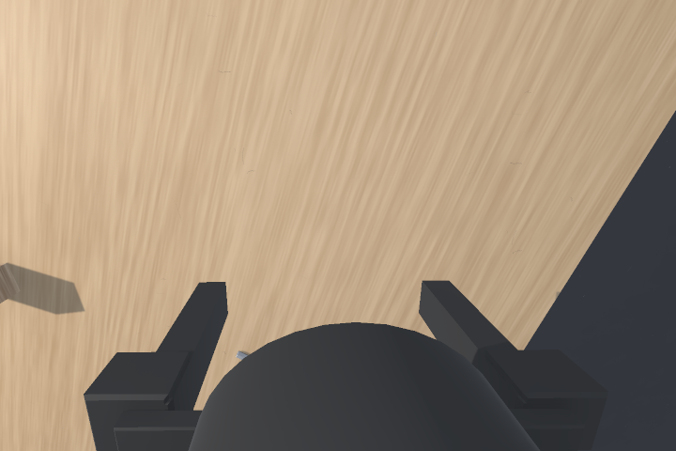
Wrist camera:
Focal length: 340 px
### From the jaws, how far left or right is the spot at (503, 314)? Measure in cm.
16.7 right

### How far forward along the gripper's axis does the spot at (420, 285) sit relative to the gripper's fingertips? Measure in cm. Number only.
11.9

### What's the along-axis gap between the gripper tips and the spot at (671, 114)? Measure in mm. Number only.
107

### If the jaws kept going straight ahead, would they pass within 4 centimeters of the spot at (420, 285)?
nope

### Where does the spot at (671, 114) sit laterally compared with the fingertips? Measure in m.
0.249 right

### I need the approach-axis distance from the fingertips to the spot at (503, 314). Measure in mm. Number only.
117

